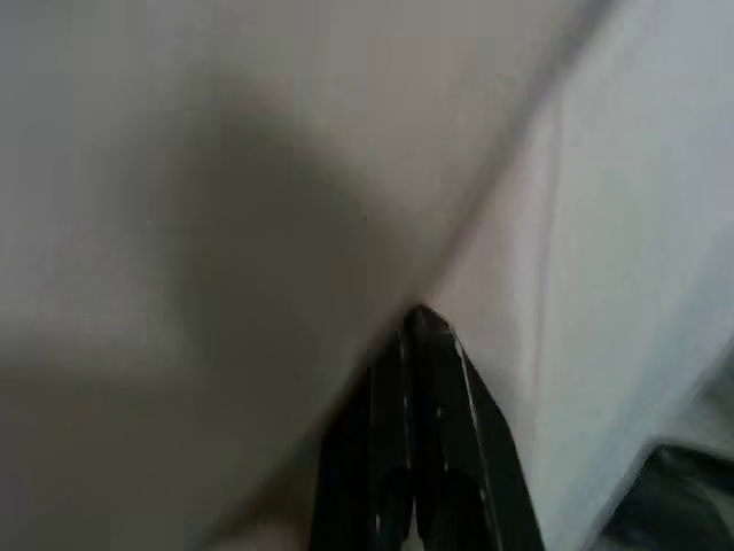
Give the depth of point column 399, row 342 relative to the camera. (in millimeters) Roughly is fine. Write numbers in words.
Eighty-two millimetres
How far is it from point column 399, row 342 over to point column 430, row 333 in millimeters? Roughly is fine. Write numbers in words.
Six millimetres
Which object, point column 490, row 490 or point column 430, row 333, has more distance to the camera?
Point column 430, row 333
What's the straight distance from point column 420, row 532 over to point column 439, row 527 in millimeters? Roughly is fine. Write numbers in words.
Seven millimetres
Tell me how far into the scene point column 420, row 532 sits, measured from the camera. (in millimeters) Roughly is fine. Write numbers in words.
Seventy-two millimetres
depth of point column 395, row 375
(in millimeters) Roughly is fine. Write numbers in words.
Seventy-six millimetres
